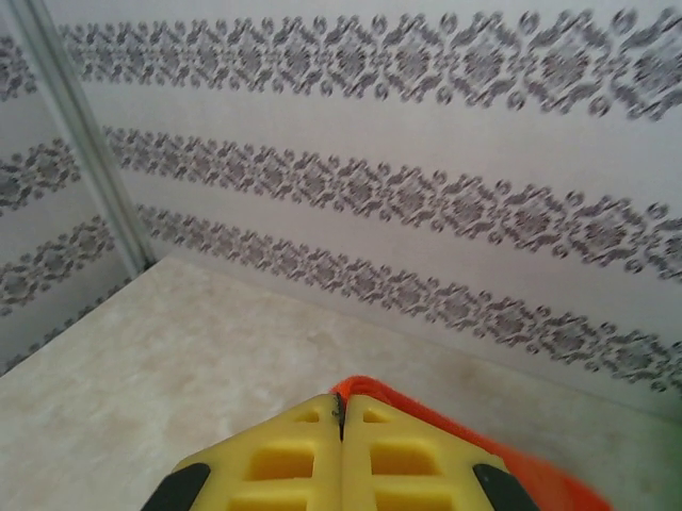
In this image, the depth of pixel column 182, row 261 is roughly 73.7 centimeters.
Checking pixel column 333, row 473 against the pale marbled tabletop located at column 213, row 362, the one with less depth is pixel column 333, row 473.
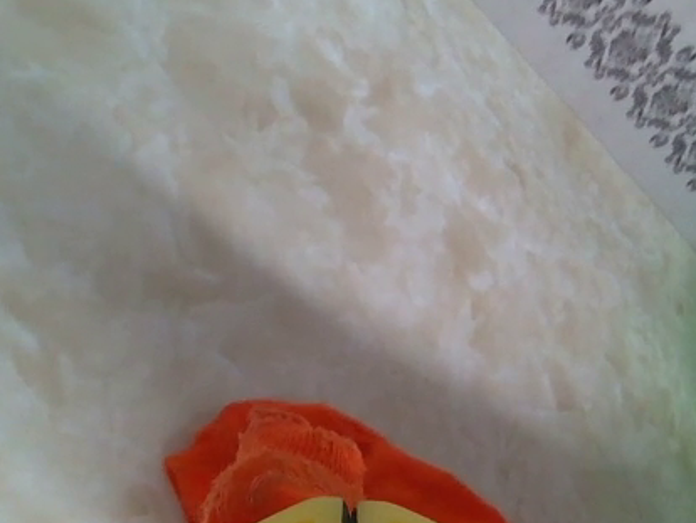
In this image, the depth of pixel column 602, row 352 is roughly 49.9 centimeters.
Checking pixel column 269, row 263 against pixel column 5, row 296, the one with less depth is pixel column 5, row 296.
